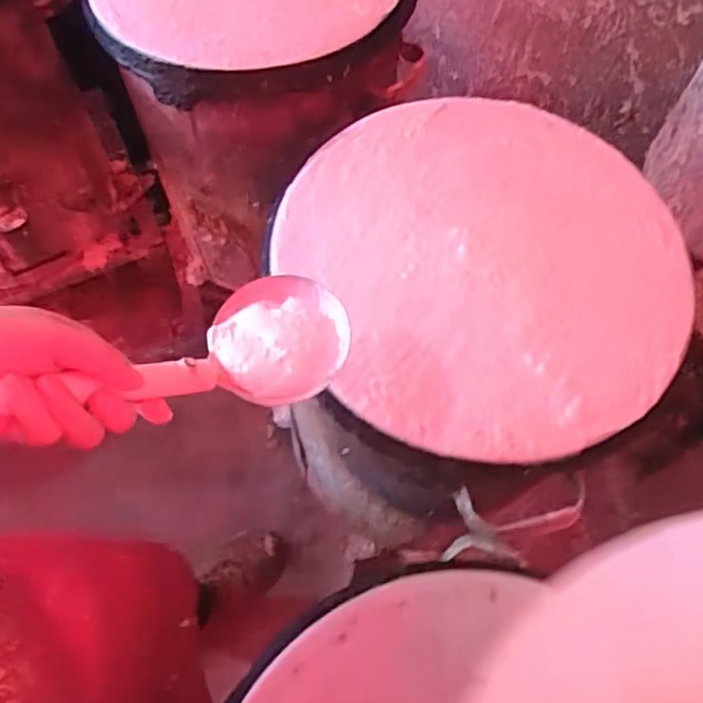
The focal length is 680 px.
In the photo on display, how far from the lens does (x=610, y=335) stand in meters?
0.58

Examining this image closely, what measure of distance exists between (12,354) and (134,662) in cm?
38.4

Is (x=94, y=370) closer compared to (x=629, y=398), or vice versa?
(x=94, y=370)

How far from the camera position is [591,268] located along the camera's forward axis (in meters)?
0.61

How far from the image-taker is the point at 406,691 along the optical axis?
0.48 metres

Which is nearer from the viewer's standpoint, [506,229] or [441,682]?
[441,682]

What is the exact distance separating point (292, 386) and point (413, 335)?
0.514 ft

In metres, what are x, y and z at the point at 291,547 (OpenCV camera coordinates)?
(-0.114, 0.368, 1.323)

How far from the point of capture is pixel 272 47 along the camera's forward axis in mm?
686

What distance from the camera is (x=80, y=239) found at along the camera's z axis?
3.650 ft

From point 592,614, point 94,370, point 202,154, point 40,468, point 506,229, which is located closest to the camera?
point 94,370

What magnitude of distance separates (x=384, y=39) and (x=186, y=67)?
0.22 meters

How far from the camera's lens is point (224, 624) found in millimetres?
1177

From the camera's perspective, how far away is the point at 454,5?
1.26m

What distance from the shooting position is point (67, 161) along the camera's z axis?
3.171ft

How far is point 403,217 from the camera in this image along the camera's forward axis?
0.62m

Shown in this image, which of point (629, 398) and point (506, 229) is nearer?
point (629, 398)

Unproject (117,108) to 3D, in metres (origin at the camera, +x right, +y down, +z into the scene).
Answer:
(-0.458, -0.478, 1.291)

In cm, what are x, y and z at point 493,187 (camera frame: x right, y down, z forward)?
(13.6, -15.8, 64.0)

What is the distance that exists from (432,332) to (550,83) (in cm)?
93.3

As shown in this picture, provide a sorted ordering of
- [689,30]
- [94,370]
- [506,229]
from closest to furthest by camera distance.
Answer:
[94,370]
[506,229]
[689,30]

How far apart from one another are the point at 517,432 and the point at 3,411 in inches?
14.53

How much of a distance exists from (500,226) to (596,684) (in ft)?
1.25
